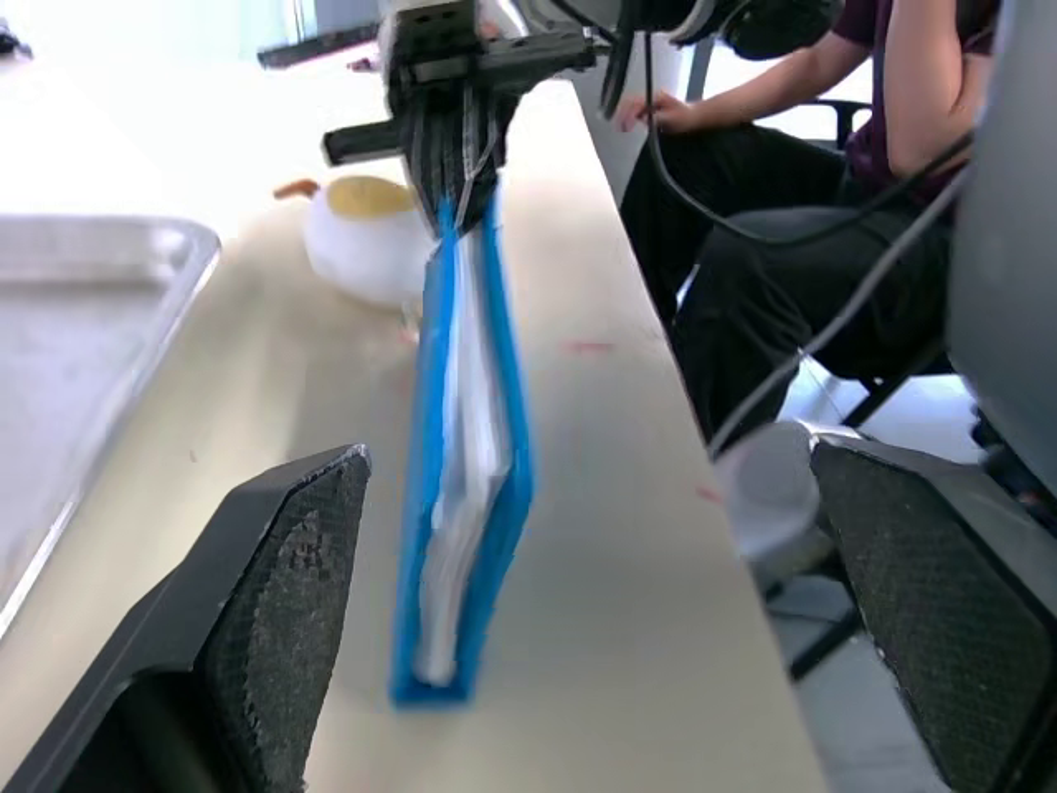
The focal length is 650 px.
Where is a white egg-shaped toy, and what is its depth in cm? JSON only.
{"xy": [367, 240], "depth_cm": 29.1}
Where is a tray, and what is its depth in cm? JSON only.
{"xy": [146, 265], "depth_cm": 32.7}
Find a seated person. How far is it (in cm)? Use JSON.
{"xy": [788, 86], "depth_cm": 94.0}
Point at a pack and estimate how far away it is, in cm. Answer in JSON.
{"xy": [464, 450], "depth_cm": 13.7}
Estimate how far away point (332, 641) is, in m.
0.09
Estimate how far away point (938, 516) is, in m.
0.07
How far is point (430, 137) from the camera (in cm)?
23.9
